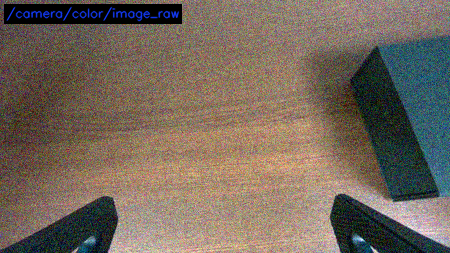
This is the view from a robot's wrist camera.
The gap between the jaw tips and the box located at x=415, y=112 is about 27 centimetres.
